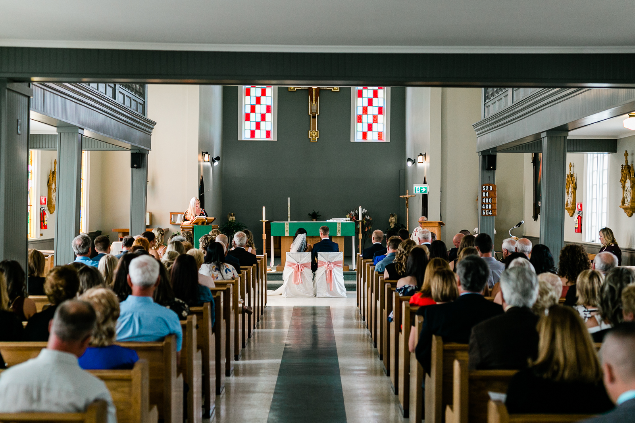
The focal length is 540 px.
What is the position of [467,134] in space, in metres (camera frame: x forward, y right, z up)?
(14.14, 3.91, 2.01)

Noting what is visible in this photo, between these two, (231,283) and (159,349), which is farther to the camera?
(231,283)

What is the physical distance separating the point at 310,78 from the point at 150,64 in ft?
4.88

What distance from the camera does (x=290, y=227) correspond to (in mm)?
12133

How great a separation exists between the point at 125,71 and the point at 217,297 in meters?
2.32

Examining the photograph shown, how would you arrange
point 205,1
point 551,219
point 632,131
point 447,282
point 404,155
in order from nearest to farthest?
point 447,282, point 205,1, point 551,219, point 632,131, point 404,155

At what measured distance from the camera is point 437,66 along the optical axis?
504 centimetres

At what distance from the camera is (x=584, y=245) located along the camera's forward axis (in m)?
11.6

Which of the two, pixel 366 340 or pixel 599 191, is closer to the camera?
pixel 366 340

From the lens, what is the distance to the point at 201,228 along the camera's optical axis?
1046 cm

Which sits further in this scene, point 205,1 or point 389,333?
point 389,333

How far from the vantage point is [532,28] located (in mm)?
4438

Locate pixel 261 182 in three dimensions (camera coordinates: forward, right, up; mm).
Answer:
(16656, -1716, 904)

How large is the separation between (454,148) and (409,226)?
2.87 meters

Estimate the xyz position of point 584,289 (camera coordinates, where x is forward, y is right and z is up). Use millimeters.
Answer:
(3096, 1529, -445)

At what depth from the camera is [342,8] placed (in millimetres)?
4012

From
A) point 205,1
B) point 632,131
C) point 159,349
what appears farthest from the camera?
point 632,131

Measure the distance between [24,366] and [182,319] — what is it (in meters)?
1.72

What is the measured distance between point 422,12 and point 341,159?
12622 millimetres

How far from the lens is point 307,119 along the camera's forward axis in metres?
16.8

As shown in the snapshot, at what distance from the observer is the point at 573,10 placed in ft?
13.2

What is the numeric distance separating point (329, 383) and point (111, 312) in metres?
2.66

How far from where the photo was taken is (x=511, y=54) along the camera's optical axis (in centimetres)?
502
